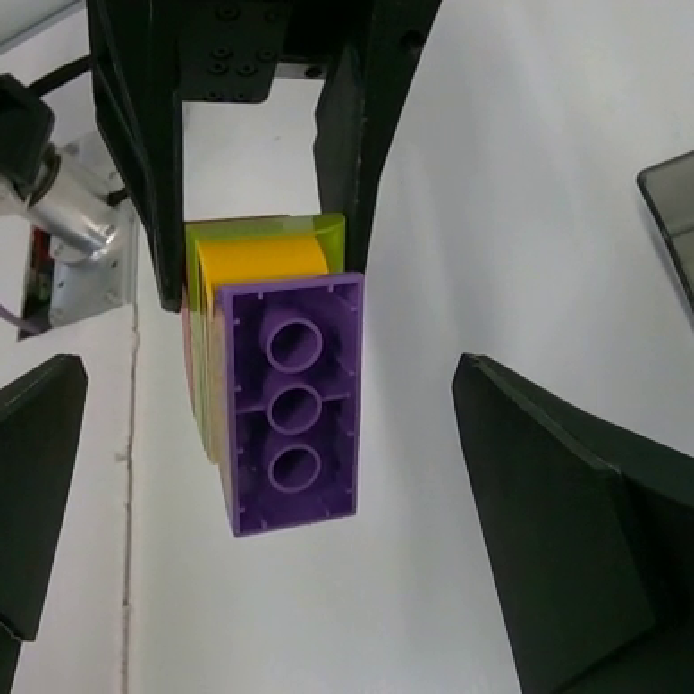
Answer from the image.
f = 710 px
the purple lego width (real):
0.030 m.
